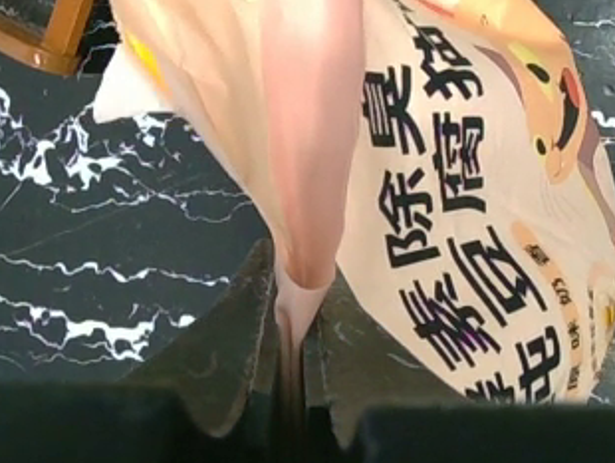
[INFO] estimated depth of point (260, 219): 16.6 inches.
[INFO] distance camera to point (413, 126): 7.2 inches.
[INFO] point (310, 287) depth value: 4.3 inches.
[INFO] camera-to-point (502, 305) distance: 7.6 inches.
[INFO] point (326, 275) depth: 4.4 inches.
